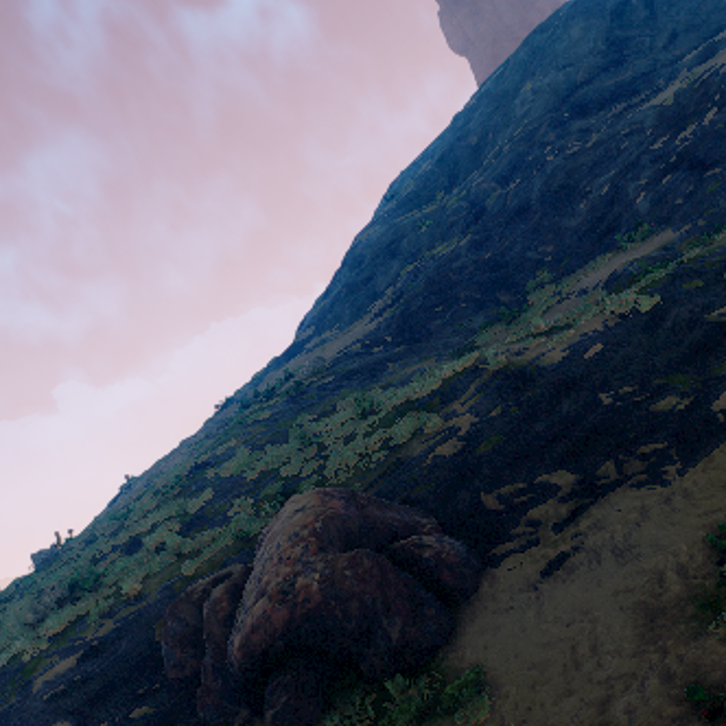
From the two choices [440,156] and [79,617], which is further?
[440,156]

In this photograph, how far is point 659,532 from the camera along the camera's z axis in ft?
28.7

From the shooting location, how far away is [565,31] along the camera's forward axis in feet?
136

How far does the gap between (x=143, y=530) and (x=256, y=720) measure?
10.6 metres

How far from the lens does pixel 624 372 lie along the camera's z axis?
13.1 metres

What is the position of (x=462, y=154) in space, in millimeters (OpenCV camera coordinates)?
(6023, -11941, 41815)

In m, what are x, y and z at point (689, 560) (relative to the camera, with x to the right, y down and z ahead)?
(3.94, 2.38, 7.72)

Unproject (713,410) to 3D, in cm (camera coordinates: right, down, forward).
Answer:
(587, 76, 1088)

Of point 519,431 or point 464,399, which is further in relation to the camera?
point 464,399

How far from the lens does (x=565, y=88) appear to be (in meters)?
36.3

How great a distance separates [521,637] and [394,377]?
15389 millimetres

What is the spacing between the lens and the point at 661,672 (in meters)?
6.09

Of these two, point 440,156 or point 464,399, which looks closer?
point 464,399

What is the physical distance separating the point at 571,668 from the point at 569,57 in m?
38.5

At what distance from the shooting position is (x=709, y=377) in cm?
1171

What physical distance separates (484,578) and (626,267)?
11772 mm

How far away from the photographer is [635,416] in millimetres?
11786

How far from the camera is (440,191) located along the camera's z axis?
137 feet

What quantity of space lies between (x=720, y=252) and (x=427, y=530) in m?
9.92

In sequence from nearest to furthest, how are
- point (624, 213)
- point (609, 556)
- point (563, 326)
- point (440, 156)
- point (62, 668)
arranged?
1. point (609, 556)
2. point (62, 668)
3. point (563, 326)
4. point (624, 213)
5. point (440, 156)

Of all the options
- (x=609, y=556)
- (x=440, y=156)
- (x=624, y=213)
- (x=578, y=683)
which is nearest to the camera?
(x=578, y=683)

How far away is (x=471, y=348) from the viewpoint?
23.5 meters

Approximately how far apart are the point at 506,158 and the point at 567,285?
47.3ft
